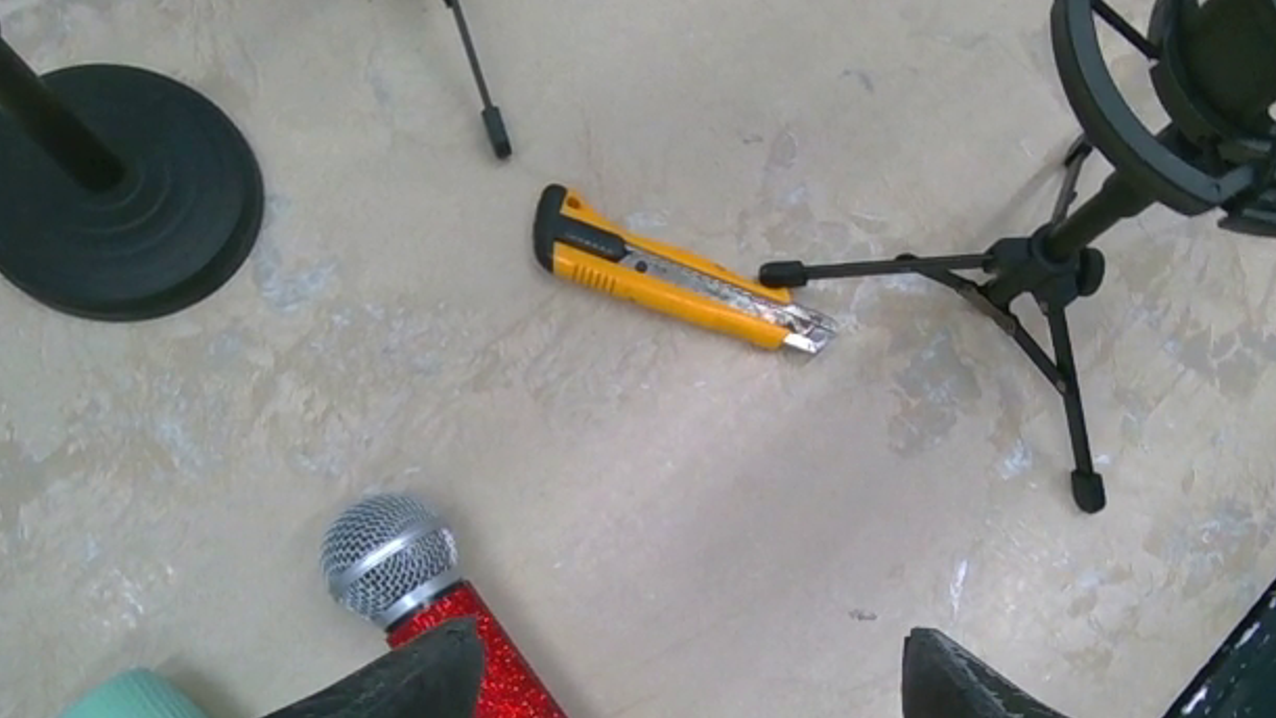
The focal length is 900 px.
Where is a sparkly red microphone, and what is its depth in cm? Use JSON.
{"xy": [397, 583], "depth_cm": 33.3}
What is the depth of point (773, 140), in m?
0.444
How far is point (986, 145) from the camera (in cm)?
46.7
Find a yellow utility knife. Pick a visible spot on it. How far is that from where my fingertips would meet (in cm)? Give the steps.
Where the fingertips would meet: pixel (692, 644), depth: about 14.8 cm
Yellow utility knife: pixel (619, 264), depth: about 40.3 cm
Ahead = object depth - fingertip depth = 40.3 - 14.8 = 25.5 cm
Right of the fingertips: about -4.7 cm
Down from the fingertips: about -12.8 cm
Distance = sqrt(ahead^2 + right^2 + down^2) = sqrt(25.5^2 + (-4.7)^2 + (-12.8)^2) = 28.9 cm
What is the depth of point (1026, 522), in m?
0.437
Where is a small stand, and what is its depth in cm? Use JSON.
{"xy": [109, 174], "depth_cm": 35.7}
